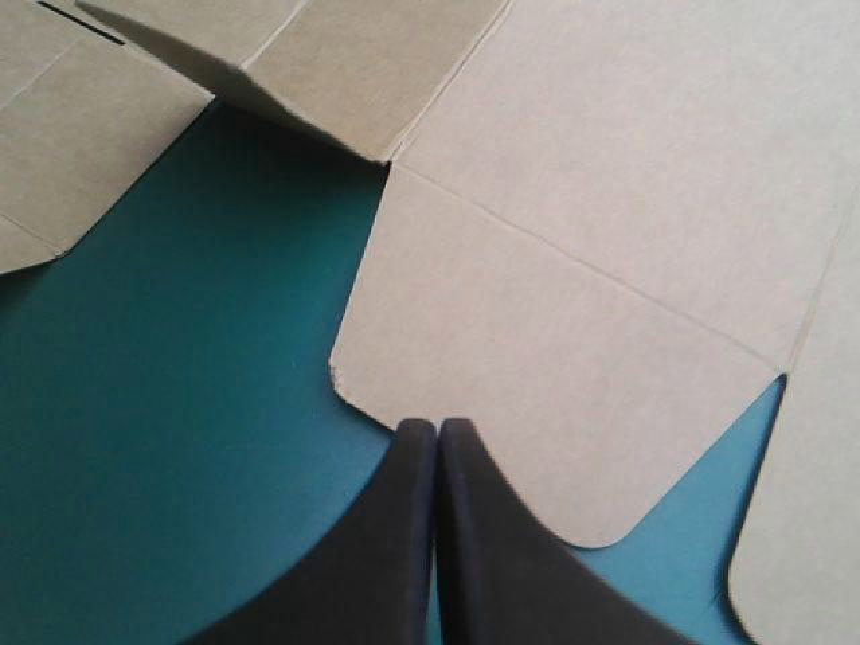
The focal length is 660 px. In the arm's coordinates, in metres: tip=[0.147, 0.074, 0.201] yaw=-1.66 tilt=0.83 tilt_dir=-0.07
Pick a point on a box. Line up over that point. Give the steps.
Box: at (604, 202)
Where the gripper would land: (435, 542)
Error right in the picture ≈ 0.072 m
Error up in the picture ≈ 0.140 m
Picture right, in the arm's axes = (cos(yaw), sin(yaw)) = (cos(-1.66), sin(-1.66)) = (-0.089, -0.996)
Picture up, in the arm's axes = (-sin(yaw), cos(yaw)) = (0.996, -0.089)
Move = error right × picture right + error up × picture up = 0.072 × (-0.089, -0.996) + 0.140 × (0.996, -0.089) = (0.133, -0.084) m
Target = tip + move = (0.147, 0.074) + (0.133, -0.084) = (0.280, -0.010) m
Distance to move = √(0.133² + (-0.084)²) = 0.157 m
Lined up to begin with (within 0.02 m)? 0.157 ≥ 0.02, so no
